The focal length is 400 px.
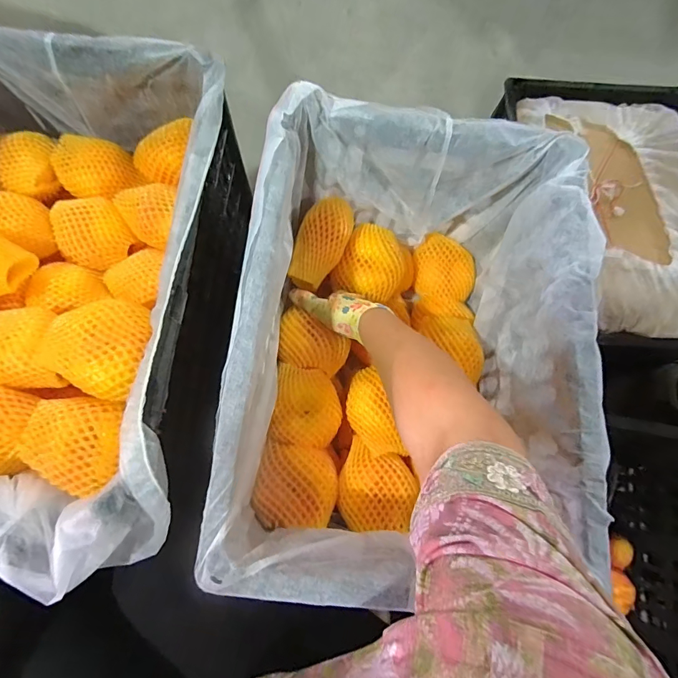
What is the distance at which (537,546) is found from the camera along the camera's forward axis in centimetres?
21.6

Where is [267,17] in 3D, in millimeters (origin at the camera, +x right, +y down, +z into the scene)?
(-206, -911, 1143)

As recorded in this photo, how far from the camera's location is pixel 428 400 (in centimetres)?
33.3

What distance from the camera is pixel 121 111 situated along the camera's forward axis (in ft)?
1.670

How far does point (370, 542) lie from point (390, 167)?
42.2 cm

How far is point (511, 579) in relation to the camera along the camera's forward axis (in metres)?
0.198

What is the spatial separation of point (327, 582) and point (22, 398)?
33.3cm

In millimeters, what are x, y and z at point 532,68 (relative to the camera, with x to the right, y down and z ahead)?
(521, -728, 1118)

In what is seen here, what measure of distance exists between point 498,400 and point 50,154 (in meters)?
0.650

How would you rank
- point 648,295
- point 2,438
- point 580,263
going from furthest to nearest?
point 648,295
point 580,263
point 2,438

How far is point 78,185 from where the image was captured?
502 mm

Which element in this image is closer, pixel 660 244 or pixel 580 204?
pixel 580 204

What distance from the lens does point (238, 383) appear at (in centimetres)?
34.3

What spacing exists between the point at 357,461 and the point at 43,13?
1.583m

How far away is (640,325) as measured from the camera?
0.642 metres

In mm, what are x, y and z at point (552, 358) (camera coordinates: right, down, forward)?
(219, 21, 418)

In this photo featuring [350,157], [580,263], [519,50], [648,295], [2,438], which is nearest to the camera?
[2,438]

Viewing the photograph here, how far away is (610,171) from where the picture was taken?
2.372ft

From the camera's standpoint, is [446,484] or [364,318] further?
[364,318]

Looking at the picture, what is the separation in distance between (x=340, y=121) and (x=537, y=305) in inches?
11.62

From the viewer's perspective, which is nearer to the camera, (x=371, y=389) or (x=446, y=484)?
(x=446, y=484)

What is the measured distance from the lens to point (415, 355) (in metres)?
0.370

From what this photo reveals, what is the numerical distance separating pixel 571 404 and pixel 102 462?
43.3 centimetres
